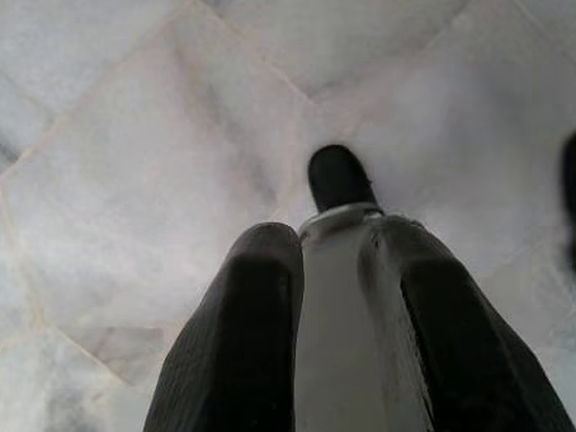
Looking at the surface at (x=58, y=351) and the surface at (x=231, y=27), what sits nearer the lens is the surface at (x=231, y=27).
The distance between the lens and the surface at (x=222, y=287) is 7.2 cm.
The distance from the camera to the surface at (x=267, y=84) is 61.8 cm.
As the crow flies, the surface at (x=410, y=206) to the surface at (x=179, y=183) is 29.0 cm.
The image puts the surface at (x=179, y=183) at a depth of 65.2 cm.
A string stretched from the surface at (x=165, y=6) to the surface at (x=222, y=287) would measure 61.2 cm.
